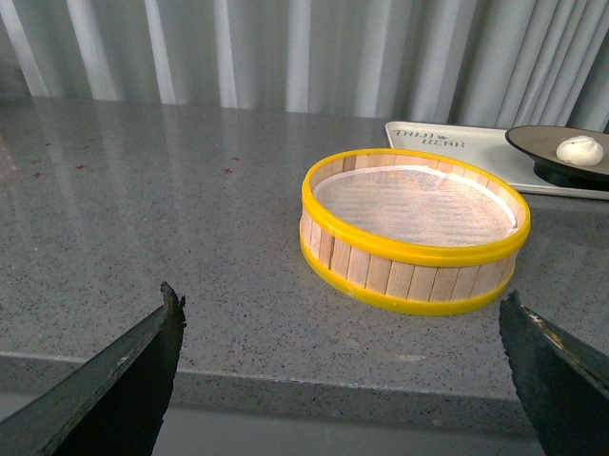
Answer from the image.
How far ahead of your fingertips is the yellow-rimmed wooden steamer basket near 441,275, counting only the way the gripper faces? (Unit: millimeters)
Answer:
about 161 mm
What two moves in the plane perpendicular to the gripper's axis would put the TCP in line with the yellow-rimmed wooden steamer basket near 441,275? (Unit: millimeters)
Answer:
98 mm right and 105 mm down
